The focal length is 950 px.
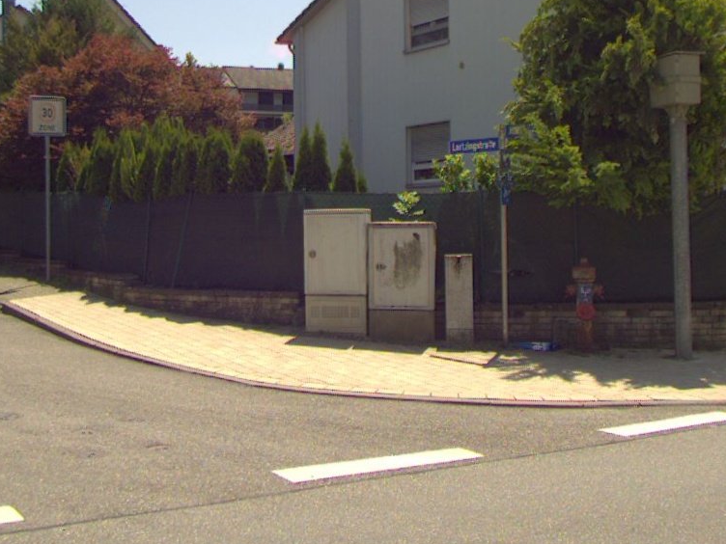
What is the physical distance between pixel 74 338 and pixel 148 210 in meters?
3.39

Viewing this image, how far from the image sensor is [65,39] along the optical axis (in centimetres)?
2270

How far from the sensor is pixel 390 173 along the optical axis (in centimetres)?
2229

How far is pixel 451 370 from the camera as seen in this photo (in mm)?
9506

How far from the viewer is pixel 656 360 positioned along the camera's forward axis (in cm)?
1032

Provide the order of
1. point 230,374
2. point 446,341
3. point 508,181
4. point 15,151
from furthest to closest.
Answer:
point 15,151 > point 508,181 > point 446,341 > point 230,374

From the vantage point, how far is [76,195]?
1581 centimetres

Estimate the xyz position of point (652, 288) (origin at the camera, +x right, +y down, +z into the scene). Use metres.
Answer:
(3.35, 0.17, 11.68)

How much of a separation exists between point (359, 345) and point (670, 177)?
3857 millimetres

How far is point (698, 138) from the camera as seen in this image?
490 inches

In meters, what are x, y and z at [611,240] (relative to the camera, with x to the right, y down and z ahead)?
(2.89, -0.37, 11.67)

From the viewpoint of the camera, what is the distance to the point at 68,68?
18847mm

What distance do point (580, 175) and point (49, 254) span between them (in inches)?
379

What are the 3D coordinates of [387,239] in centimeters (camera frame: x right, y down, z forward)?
(26, -36, 1115)

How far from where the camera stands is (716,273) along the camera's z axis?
469 inches

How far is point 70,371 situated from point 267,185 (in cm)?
449

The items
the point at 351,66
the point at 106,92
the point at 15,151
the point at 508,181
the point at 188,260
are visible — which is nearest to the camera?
the point at 508,181

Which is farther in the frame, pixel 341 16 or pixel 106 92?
pixel 341 16

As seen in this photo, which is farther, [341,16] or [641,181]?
[341,16]

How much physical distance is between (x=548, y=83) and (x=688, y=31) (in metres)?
1.68

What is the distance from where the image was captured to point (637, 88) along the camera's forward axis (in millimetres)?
11104

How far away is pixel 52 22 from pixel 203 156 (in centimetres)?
1215

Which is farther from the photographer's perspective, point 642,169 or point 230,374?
point 642,169
